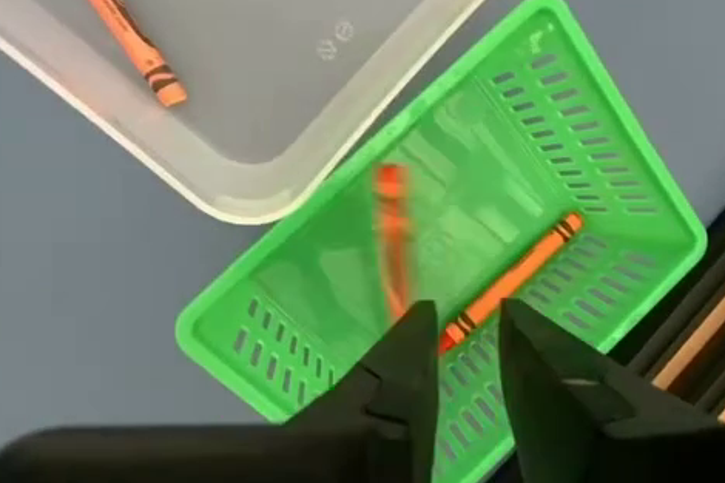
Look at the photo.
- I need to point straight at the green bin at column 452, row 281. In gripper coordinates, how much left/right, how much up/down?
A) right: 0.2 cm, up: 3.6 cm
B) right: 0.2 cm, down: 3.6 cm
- B
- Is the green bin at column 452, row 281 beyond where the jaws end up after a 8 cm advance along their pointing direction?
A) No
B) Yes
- B
